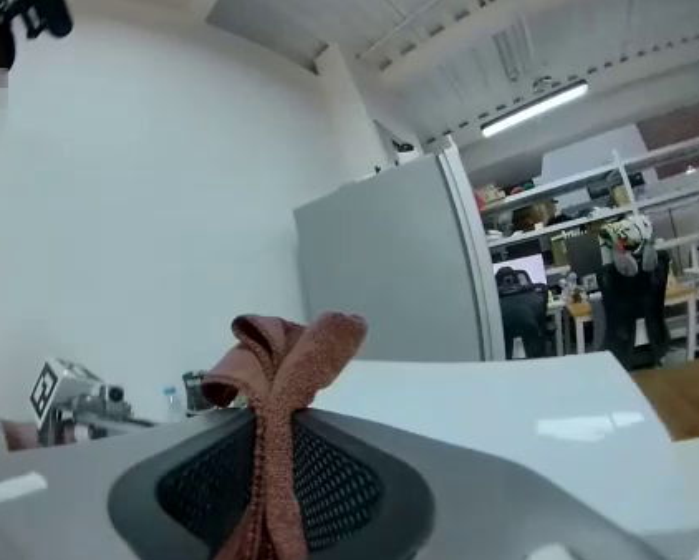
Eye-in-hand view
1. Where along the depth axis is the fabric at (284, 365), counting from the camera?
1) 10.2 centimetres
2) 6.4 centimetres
1
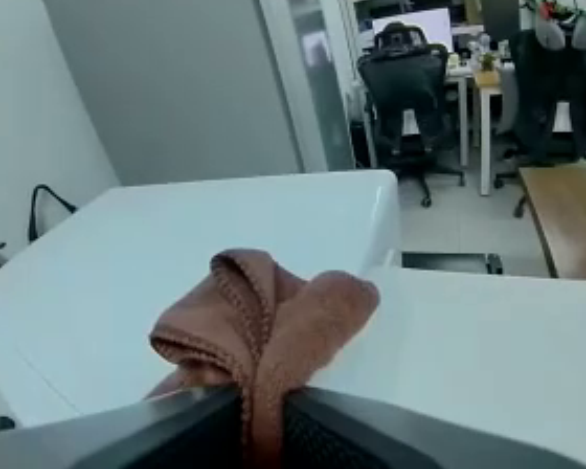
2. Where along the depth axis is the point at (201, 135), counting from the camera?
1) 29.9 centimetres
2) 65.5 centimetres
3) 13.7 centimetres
2
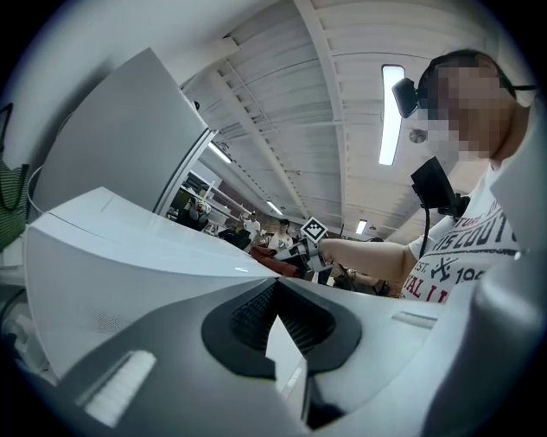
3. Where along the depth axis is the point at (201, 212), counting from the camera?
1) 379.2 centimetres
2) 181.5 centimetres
2
